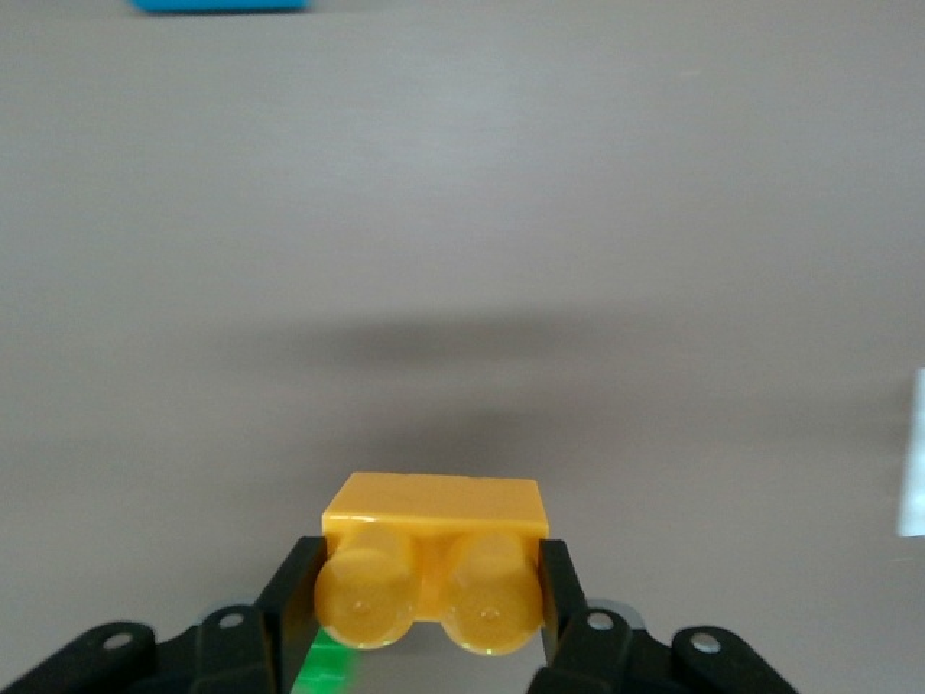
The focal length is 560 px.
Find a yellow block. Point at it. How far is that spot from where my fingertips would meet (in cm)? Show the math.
Where the fingertips would meet: at (431, 565), depth: about 16.4 cm
Yellow block: at (425, 548), depth: about 15.1 cm
Ahead = object depth - fingertip depth = 15.1 - 16.4 = -1.3 cm
Right of the fingertips: about -0.1 cm
Down from the fingertips: about -1.0 cm
Straight-line distance = sqrt(ahead^2 + right^2 + down^2) = sqrt((-1.3)^2 + (-0.1)^2 + (-1.0)^2) = 1.6 cm
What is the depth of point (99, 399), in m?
0.356
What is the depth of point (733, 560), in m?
0.406
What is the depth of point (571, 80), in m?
0.326
